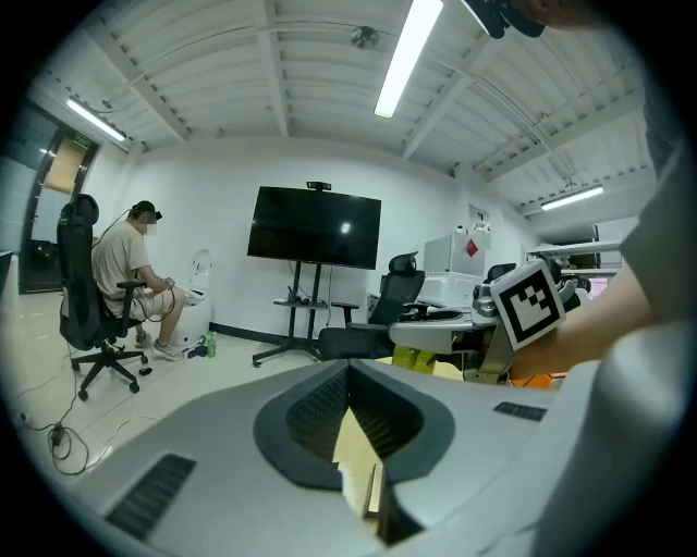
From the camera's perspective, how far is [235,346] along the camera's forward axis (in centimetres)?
194.4

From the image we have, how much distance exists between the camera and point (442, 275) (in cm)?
139.1

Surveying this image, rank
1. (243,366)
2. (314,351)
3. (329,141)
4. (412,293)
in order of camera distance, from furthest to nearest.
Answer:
(329,141), (314,351), (243,366), (412,293)

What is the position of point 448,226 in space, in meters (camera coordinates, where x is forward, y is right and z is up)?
(2.762, 1.815, 1.006)

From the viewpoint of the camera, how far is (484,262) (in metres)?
2.079

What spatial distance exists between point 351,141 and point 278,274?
2.676 metres

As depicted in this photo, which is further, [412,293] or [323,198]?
[323,198]

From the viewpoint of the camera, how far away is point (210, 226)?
2071 millimetres

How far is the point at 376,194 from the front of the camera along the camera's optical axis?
2.530 meters

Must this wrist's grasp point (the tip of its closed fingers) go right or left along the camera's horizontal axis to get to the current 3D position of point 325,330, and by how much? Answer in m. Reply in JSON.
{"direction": "left", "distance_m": 0.293}

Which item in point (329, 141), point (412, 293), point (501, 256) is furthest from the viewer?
point (501, 256)

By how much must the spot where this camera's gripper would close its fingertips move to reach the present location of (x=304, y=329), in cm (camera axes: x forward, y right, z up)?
(223.7, -72.0, -68.6)

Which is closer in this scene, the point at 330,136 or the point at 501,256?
the point at 330,136

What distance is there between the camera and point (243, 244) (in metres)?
2.183

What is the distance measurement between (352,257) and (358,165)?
1.791 m

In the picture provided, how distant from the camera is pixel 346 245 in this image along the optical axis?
190.7 cm

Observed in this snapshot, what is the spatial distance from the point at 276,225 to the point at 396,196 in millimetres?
2021

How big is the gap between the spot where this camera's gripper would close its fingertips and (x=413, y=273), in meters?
1.386

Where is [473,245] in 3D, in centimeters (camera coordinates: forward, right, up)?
(202.3, 174.4, 50.0)

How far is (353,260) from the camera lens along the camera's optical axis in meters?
1.922

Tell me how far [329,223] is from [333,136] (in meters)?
2.053

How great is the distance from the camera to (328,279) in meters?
2.333

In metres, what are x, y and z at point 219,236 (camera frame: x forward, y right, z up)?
(2.107, -2.065, 0.677)

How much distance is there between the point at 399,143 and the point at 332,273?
2782 millimetres

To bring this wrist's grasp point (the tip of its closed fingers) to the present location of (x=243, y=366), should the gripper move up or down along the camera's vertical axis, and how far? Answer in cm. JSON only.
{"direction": "down", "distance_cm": 96.1}

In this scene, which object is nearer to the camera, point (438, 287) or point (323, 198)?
point (438, 287)

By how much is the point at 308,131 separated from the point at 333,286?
286.6cm
